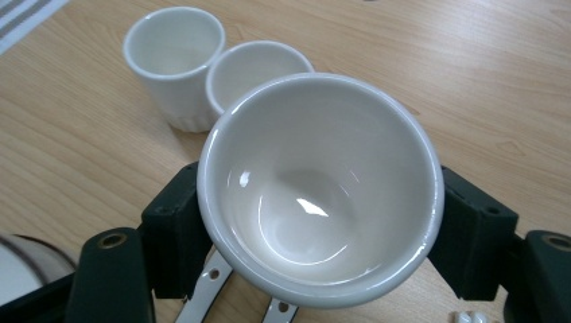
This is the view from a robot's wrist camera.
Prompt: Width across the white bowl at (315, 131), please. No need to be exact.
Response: 0.05 m

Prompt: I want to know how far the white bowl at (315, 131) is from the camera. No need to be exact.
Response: 0.09 m

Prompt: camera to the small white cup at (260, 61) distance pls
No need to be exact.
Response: 0.19 m

